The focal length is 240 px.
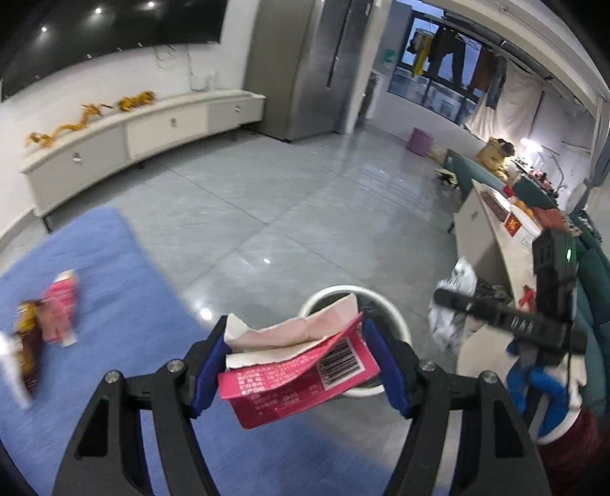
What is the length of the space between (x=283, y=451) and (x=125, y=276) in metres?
0.22

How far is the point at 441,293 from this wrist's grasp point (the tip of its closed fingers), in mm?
143

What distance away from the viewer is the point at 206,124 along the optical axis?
4.333 ft

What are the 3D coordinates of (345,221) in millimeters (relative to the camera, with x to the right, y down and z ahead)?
(222, -182, 1181)

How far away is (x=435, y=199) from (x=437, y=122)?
2.11 meters

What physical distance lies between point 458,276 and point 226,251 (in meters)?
0.81

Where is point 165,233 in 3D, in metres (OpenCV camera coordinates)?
(-0.575, -0.098, 0.866)

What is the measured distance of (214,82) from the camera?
1.35 meters

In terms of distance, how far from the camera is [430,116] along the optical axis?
9.081 ft

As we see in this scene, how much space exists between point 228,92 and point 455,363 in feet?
7.02

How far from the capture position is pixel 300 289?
0.83 meters

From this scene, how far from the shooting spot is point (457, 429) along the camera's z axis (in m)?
0.51

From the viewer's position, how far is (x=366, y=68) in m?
1.92

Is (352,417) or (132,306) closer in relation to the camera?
(132,306)

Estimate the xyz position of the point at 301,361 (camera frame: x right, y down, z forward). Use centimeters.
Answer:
(0.0, 4.2, 8.8)

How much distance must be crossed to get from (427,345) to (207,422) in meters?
0.85

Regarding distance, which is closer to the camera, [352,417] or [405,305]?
[352,417]

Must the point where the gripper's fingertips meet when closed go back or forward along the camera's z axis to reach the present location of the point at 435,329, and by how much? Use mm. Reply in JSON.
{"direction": "forward", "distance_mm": 63}

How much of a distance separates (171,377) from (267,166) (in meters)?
1.53

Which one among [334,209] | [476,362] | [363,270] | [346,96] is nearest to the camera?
[476,362]

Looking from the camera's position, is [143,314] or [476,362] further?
[476,362]

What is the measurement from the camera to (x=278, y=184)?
129.6 cm

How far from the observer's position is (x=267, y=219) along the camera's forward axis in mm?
1055

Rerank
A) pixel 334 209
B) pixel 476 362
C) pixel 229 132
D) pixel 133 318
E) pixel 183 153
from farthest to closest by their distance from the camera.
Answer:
pixel 229 132, pixel 183 153, pixel 334 209, pixel 476 362, pixel 133 318

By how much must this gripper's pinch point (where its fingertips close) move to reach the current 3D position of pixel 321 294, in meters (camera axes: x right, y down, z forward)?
(0.042, 0.045, 0.362)

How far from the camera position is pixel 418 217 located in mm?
1432

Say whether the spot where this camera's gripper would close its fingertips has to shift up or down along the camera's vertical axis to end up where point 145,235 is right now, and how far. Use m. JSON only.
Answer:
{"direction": "up", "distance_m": 0.126}
